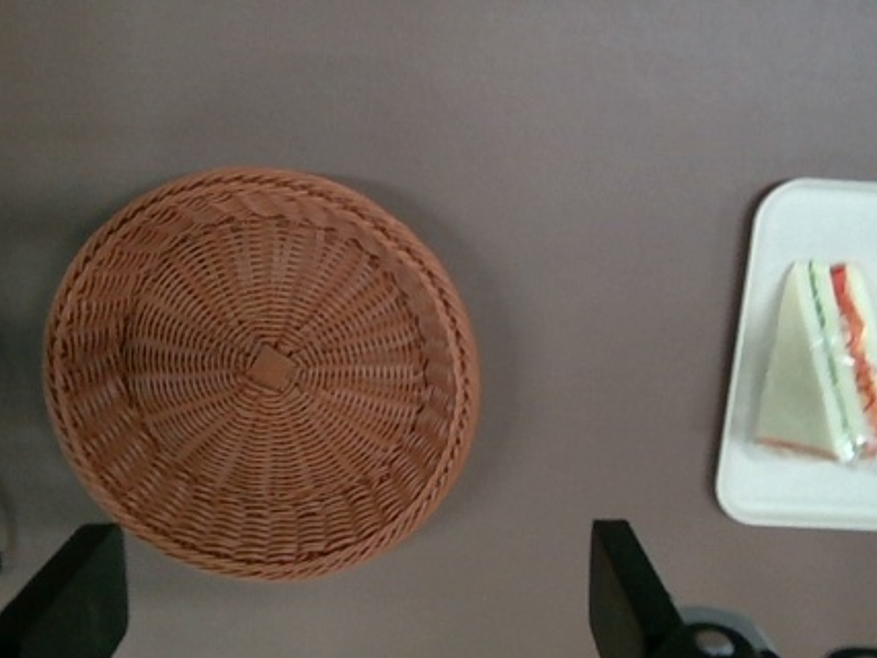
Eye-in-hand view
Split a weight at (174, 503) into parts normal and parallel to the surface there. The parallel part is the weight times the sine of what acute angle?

53°.

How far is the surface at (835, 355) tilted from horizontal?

48°.

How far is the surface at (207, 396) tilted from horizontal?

1°.

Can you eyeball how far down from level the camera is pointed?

73°.

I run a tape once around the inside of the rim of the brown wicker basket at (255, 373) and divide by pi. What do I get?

274 millimetres.

